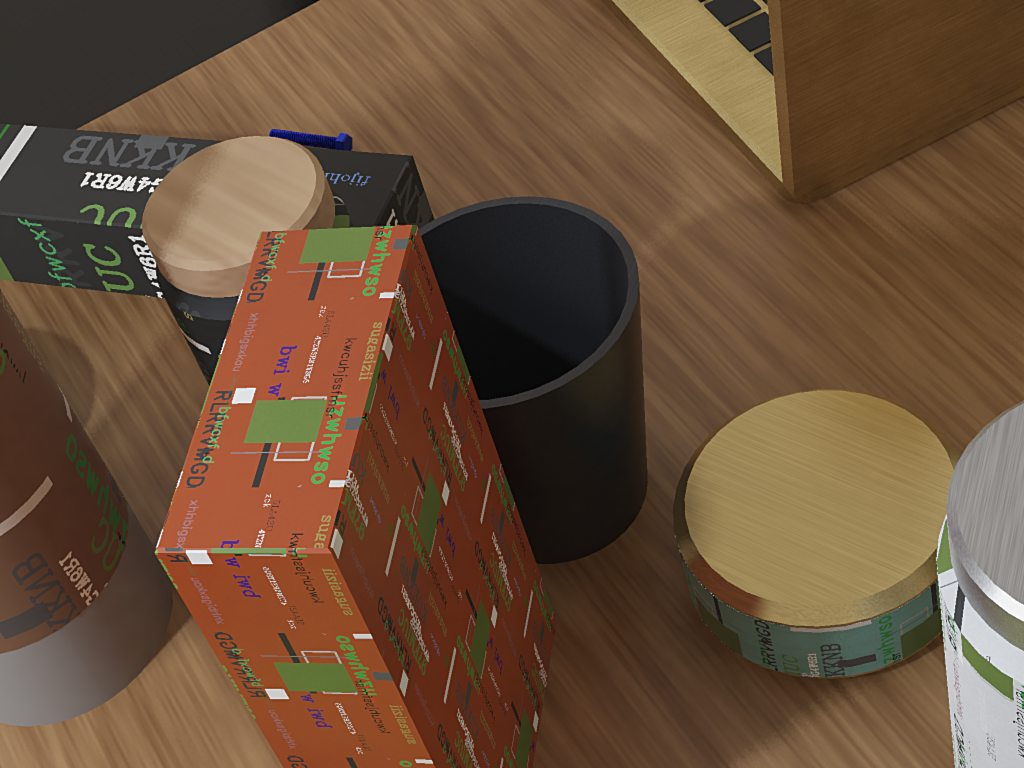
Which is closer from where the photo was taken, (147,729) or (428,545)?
(428,545)

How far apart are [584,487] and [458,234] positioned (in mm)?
85

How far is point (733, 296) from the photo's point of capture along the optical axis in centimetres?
65.6

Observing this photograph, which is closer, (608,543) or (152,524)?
(608,543)

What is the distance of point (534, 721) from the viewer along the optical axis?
0.555 metres

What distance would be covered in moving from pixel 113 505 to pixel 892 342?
0.830ft

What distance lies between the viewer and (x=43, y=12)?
252.0cm

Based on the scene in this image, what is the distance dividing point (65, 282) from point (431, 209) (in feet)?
0.466

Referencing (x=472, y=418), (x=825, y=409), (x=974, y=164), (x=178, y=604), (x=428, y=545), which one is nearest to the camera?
(x=428, y=545)

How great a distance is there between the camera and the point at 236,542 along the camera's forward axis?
0.405 metres

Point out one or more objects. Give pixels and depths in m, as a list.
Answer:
- can [817, 532]: 0.542 m
- bolt [316, 139]: 0.750 m

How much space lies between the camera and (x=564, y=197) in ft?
2.316

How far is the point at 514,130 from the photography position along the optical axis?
736 millimetres

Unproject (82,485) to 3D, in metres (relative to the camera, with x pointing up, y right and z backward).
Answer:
(-0.030, -0.125, -0.562)

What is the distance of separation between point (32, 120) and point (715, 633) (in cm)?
196.3

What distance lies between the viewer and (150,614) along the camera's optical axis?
0.604 metres

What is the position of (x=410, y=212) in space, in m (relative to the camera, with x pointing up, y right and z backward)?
(0.061, -0.036, -0.684)

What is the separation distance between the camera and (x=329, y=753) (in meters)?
0.467
